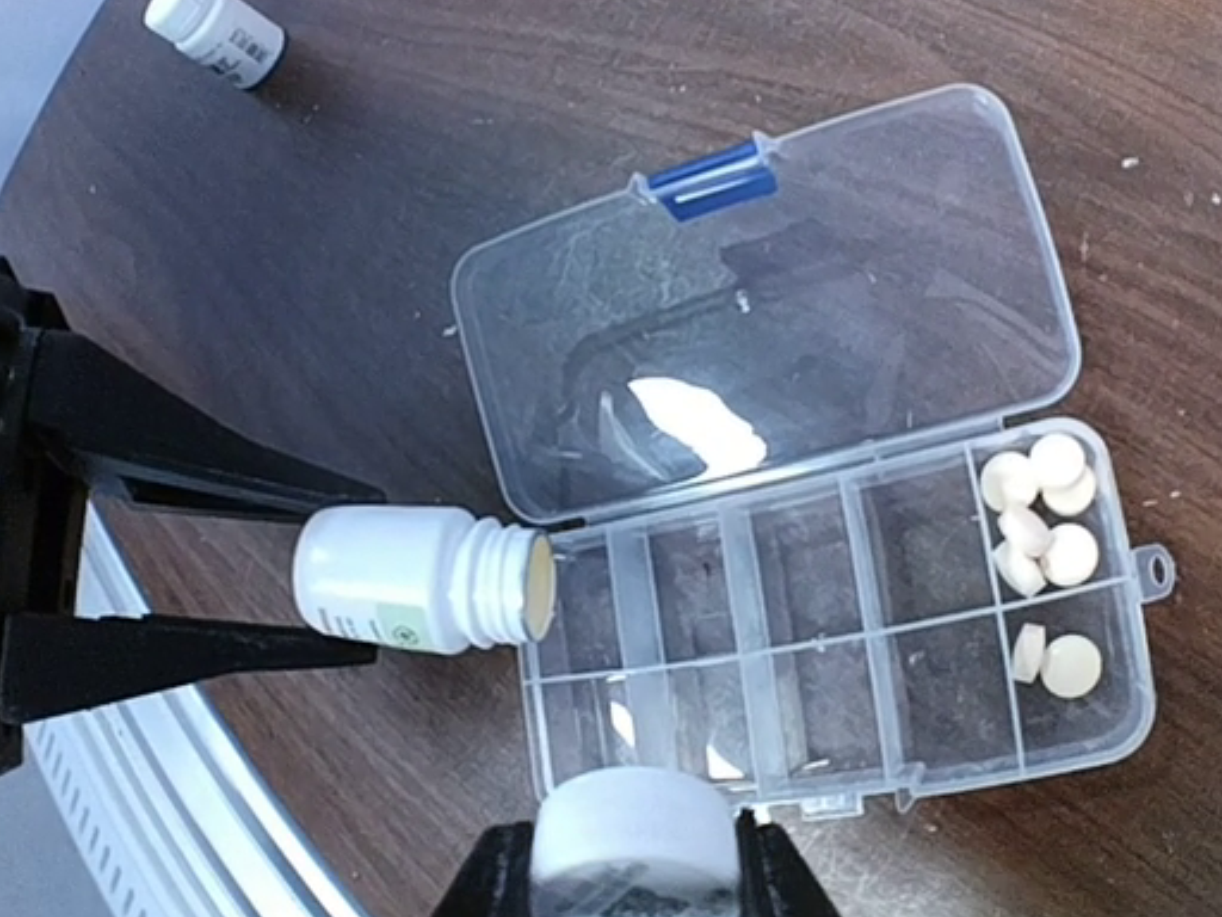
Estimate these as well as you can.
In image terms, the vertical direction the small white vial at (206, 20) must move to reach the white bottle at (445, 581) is down.
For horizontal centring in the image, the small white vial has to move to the right.
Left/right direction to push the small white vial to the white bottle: right.
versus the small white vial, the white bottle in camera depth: closer
